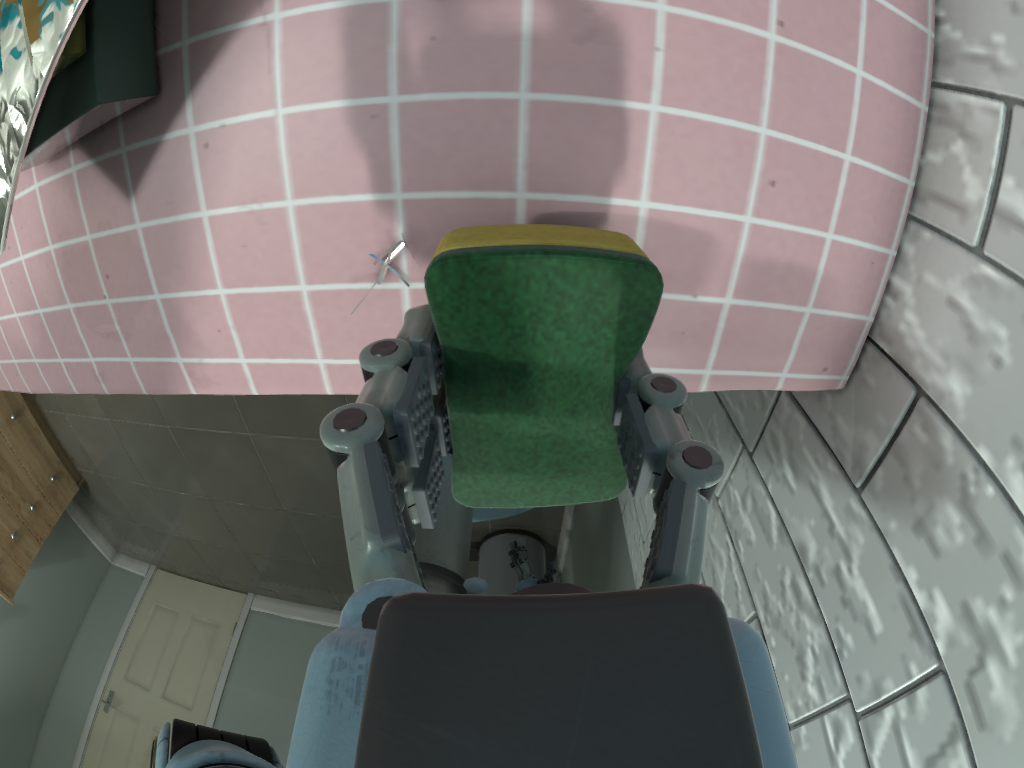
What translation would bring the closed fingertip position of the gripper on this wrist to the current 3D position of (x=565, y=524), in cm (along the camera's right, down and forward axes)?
(17.4, 47.5, 126.0)

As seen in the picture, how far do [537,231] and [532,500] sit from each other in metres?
0.09

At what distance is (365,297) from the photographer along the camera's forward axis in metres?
0.19

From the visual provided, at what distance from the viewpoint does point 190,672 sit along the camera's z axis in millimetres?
1552

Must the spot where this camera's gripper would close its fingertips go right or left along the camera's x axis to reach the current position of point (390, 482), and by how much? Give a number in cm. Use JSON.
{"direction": "left", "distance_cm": 2.9}

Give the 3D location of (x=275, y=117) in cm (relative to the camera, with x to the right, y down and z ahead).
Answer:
(-9.8, -11.0, 13.9)

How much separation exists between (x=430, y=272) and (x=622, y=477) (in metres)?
0.10

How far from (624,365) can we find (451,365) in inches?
1.96

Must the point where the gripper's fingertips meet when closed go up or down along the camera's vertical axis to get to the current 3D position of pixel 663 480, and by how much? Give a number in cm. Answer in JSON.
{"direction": "down", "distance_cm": 2.7}

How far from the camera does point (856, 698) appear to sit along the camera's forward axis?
0.15 metres

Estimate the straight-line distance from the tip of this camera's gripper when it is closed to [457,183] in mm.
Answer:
81

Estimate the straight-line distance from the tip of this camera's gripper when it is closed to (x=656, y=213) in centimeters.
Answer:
8.9

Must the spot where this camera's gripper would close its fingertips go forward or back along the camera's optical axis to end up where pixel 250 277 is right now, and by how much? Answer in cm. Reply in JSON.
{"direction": "forward", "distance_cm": 3.5}

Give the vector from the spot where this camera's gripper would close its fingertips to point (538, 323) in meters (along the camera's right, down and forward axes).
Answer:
(0.002, -0.012, -0.030)

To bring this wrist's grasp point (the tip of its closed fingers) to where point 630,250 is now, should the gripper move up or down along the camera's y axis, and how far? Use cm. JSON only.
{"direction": "up", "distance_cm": 3.3}

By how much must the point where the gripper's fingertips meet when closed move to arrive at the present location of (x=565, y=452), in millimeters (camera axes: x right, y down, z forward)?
(13, 26, -3)

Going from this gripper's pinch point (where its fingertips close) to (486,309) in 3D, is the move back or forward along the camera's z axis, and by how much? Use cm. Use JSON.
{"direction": "back", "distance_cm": 3.2}

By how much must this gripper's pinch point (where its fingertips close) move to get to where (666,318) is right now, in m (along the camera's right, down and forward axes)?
(0.067, -0.027, 0.048)

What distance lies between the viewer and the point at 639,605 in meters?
0.03

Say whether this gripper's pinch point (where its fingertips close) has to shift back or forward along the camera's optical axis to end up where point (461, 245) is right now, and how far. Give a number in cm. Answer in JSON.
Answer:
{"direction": "back", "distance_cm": 3.3}
